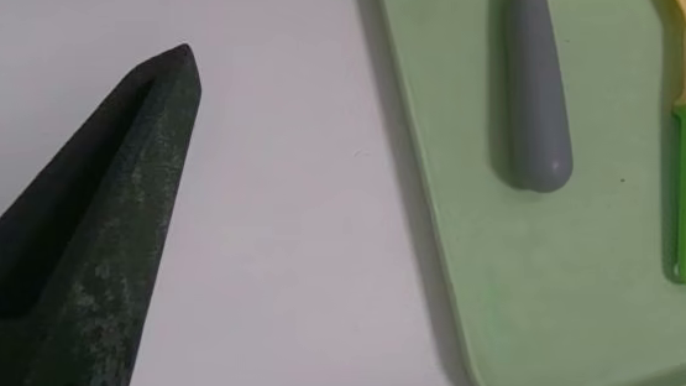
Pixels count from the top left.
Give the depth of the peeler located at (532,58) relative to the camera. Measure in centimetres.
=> 31.5
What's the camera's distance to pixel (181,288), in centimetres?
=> 30.4
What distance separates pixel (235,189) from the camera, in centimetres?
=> 31.1
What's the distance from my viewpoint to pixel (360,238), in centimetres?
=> 31.5
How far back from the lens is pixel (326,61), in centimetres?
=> 32.4
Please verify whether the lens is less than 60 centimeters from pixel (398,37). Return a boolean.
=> true
